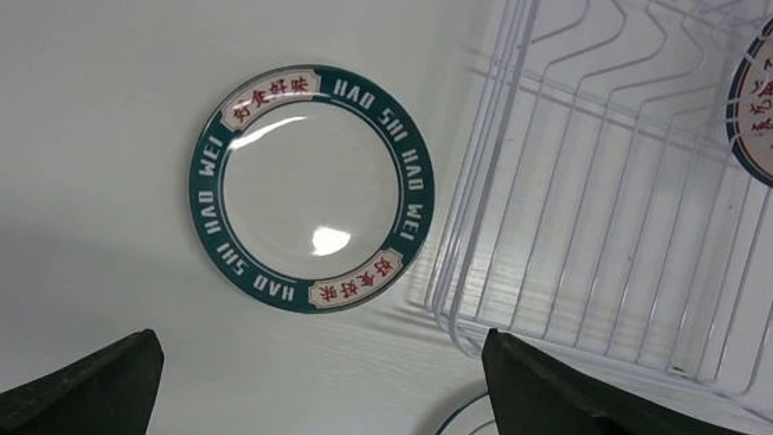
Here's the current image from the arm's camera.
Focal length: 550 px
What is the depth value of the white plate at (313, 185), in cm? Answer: Approximately 40.8 centimetres.
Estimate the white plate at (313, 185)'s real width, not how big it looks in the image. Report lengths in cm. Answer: Probably around 18.0 centimetres.
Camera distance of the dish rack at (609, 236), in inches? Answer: 18.3 inches or so.
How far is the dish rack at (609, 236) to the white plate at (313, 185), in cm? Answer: About 25.8 centimetres, straight-line.
